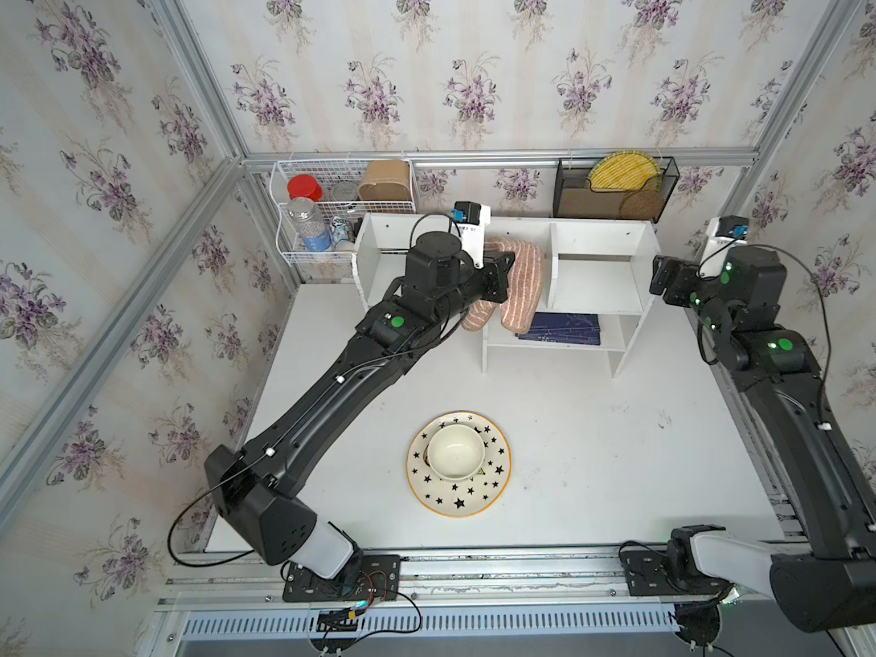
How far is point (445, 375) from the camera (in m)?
1.015
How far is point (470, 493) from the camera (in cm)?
83.2
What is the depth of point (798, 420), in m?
0.441
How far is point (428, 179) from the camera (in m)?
1.041
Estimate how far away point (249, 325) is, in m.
1.019
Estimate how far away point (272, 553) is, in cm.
42.3
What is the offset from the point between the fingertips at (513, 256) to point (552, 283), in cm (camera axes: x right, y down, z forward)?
8.0, 3.7, 9.6
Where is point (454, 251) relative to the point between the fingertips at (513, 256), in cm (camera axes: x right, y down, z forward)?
-8.4, 2.2, -18.3
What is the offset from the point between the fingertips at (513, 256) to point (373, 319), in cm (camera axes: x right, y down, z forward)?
-18.4, 10.4, -17.6
